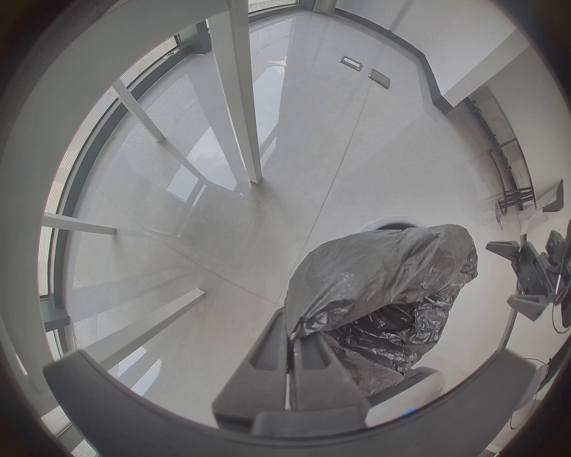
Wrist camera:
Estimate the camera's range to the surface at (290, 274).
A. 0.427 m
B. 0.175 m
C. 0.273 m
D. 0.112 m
A
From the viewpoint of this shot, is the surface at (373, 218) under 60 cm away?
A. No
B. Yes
B
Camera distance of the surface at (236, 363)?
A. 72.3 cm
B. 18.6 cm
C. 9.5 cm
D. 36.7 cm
D
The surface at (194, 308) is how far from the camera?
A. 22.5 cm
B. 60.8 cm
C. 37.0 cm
C
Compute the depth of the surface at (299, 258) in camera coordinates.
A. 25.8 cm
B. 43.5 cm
B
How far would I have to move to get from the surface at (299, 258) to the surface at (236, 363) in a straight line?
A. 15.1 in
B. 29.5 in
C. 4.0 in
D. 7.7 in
A
